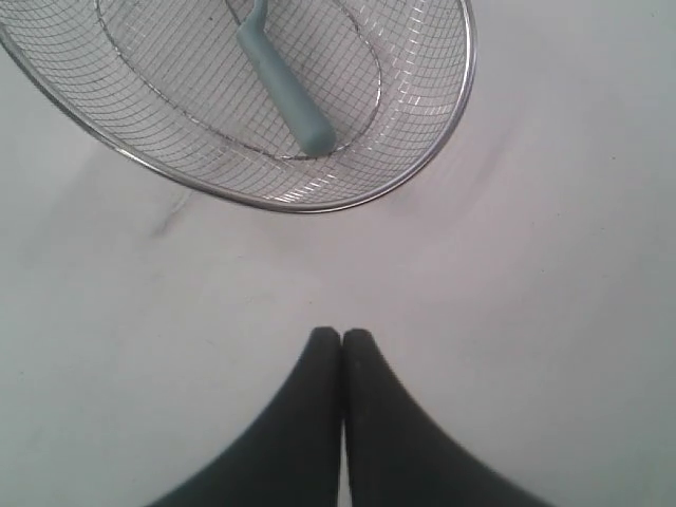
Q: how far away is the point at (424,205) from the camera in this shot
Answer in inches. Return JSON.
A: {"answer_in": 13.6}
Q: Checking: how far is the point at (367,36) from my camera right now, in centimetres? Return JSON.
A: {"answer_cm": 35.3}
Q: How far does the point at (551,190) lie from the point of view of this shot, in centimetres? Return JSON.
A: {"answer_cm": 34.8}
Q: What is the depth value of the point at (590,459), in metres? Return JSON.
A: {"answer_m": 0.328}
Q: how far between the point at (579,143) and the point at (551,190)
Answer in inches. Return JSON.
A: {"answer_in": 1.5}
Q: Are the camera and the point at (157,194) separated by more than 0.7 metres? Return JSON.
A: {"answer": false}
